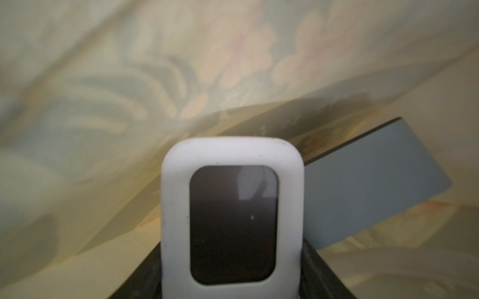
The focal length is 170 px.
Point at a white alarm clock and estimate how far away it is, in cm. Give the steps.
Location: (233, 181)
Endpoints: (161, 217), (302, 217)
Apparent size = 302 - 161 = 141 px
Actual size ~ 6.1 cm
Depth = focal length * actual size / apparent size = 170 * 6.1 / 141 = 7.4 cm
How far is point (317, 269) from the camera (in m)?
0.069
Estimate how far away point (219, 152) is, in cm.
7.2
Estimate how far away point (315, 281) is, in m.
0.069
